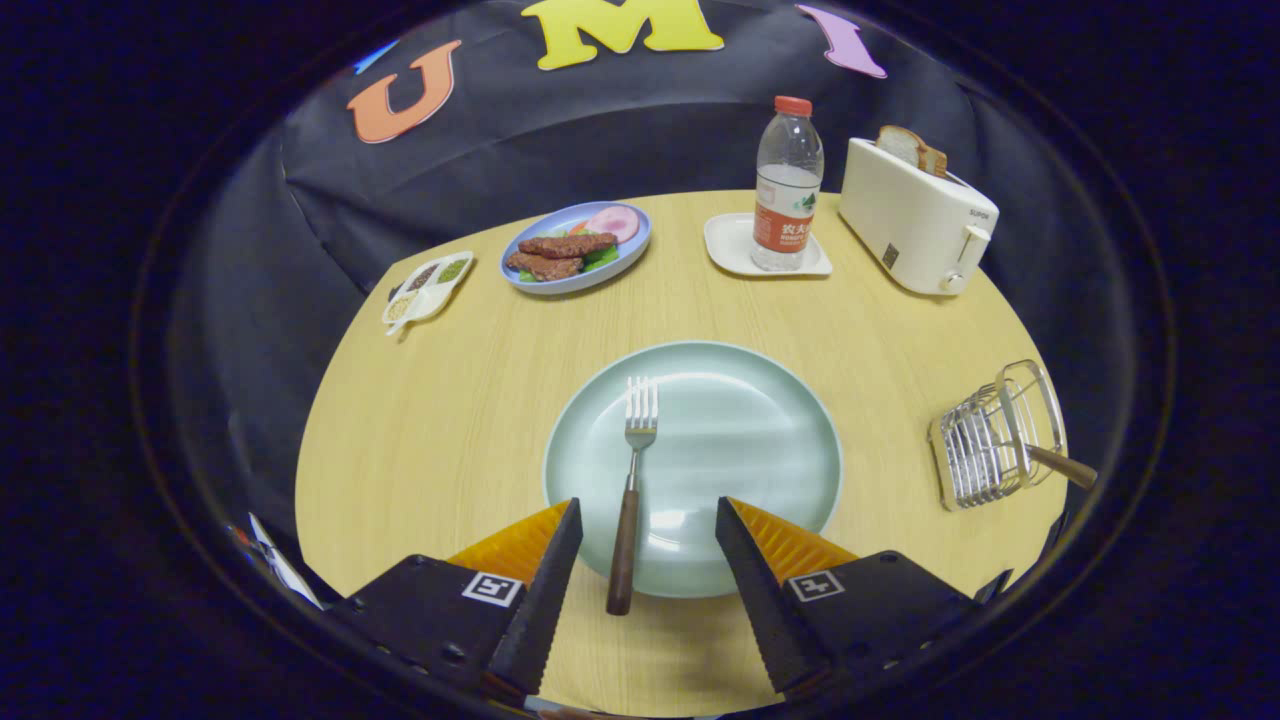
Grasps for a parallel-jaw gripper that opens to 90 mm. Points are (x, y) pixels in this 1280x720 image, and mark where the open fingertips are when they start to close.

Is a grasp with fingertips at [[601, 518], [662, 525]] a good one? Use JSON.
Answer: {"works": true}

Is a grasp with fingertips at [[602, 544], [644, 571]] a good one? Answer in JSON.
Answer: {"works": true}

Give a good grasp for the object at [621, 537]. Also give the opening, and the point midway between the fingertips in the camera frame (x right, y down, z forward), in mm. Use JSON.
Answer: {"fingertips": [[609, 507], [655, 507]], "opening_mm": 32, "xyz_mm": [-11, 110, 201]}

